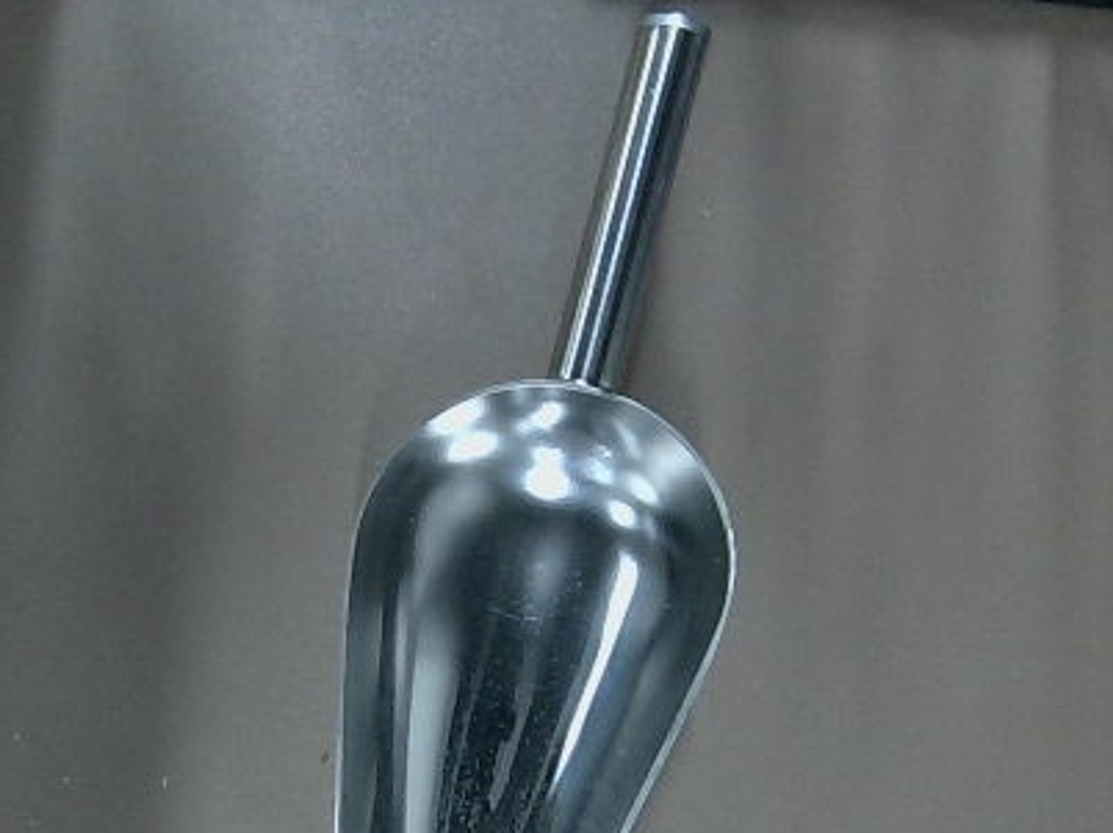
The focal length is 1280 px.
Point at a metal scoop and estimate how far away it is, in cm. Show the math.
Pixel: (541, 588)
Edges: (419, 433), (718, 493)
Apparent span = √((718 - 419)² + (493 - 433)²) = 305 px
Physical span ≈ 7.6 cm
Distance from the camera = focal length × physical span / apparent span = 1280 × 7.6 / 305 = 31.9 cm
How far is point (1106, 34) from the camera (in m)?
0.373
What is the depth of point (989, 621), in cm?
36.5
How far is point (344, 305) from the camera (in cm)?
36.6
